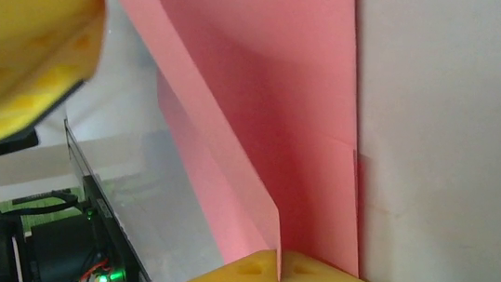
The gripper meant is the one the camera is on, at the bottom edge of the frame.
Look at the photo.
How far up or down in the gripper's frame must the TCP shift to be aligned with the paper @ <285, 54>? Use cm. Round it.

5 up

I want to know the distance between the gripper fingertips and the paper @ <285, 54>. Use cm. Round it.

5

